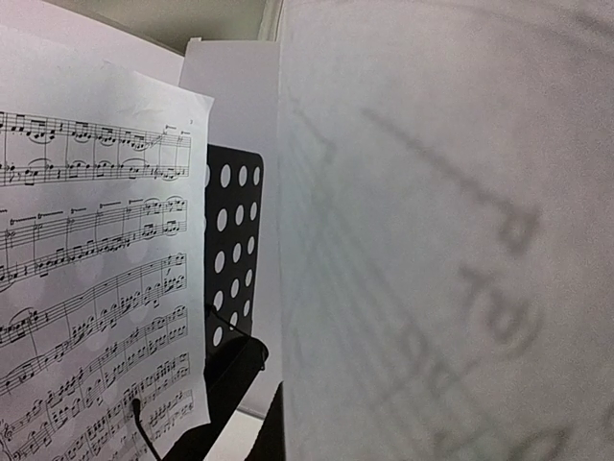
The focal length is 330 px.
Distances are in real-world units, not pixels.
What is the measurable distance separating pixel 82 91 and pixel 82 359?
14.0 cm

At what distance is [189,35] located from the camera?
772 millimetres

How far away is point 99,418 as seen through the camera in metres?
0.15

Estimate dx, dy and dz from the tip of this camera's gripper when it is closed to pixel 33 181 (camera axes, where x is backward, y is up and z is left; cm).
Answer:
(-1.4, 7.1, 11.2)

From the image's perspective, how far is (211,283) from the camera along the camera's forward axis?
1.007ft

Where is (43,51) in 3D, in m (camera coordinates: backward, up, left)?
(-0.096, 0.074, 0.108)

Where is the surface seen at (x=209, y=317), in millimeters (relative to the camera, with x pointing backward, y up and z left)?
(-308, -92, 87)

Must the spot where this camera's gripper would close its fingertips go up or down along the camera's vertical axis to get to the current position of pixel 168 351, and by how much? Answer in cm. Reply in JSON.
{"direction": "down", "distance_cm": 4.6}

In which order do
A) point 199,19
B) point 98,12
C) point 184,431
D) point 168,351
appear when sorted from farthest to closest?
point 199,19 → point 98,12 → point 184,431 → point 168,351

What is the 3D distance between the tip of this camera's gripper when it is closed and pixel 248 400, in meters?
0.88

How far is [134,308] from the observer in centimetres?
19.2

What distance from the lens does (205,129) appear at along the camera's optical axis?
0.24 m

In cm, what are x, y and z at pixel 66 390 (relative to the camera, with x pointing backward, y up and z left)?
(-12.8, -8.8, 12.3)

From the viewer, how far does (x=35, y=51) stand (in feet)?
0.30

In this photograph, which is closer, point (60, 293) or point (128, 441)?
point (60, 293)

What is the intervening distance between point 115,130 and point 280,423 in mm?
163

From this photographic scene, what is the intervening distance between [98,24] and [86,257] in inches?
22.86

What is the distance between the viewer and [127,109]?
0.16m

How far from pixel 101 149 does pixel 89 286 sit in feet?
0.24

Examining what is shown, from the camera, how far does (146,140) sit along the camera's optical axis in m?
0.18

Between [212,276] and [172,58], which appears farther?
[172,58]

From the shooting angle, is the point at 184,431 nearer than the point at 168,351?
No

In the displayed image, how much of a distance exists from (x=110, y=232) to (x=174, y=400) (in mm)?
162

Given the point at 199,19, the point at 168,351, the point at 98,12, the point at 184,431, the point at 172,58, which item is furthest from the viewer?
the point at 199,19

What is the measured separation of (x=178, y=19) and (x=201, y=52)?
15.1 centimetres

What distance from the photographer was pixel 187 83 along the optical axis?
2.438 ft
